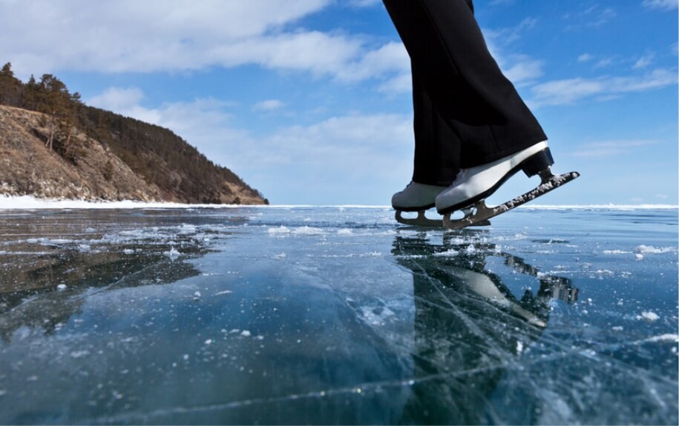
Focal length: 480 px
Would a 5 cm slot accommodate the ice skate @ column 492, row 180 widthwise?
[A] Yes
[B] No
[B]
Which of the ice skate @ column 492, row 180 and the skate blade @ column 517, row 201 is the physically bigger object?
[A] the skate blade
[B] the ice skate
[A]
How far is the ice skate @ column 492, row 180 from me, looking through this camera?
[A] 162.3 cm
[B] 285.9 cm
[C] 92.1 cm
[C]
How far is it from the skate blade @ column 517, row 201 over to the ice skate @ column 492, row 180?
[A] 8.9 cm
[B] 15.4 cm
[A]
